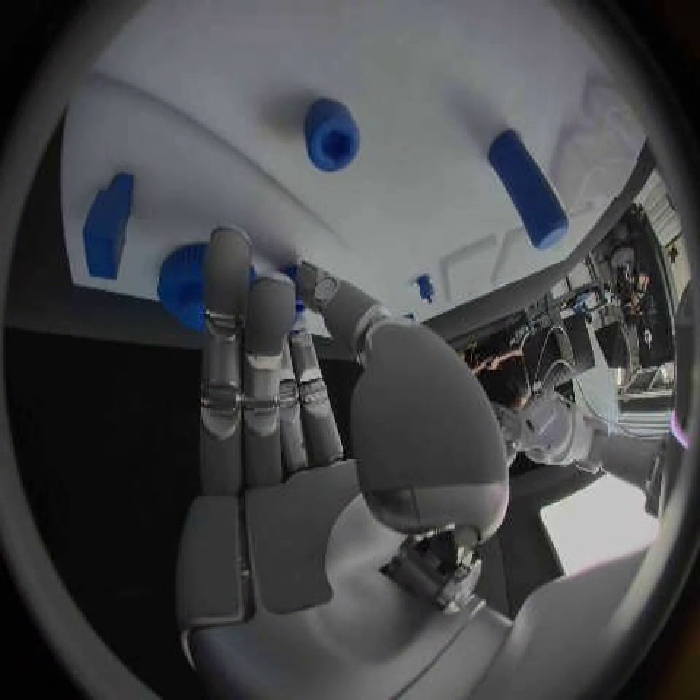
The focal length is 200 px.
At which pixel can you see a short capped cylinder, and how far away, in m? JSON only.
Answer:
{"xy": [331, 133], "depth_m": 0.037}

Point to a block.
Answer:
(110, 225)

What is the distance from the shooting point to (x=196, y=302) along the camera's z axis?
89 mm

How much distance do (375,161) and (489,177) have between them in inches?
2.45

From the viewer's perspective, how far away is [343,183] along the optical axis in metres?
0.07

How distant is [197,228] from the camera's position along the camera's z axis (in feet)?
0.23

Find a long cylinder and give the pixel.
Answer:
[525, 188]

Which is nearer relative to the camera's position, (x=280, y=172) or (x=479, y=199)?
(x=280, y=172)

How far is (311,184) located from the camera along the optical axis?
0.07 metres

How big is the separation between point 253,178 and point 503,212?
151 mm

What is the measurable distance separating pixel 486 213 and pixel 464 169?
51 millimetres

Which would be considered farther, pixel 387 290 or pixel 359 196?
pixel 387 290

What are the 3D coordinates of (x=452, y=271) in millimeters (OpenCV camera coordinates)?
(98, -56, 157)

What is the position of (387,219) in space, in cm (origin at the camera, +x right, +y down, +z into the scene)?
(2.3, -5.6, 9.5)

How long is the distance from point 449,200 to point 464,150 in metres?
0.03

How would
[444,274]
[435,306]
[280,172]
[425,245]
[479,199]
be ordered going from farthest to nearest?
[435,306], [444,274], [425,245], [479,199], [280,172]

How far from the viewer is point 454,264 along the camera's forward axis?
0.15 m

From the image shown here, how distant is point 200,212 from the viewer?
0.06 m

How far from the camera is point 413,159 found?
0.204 ft

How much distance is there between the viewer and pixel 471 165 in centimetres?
6.2
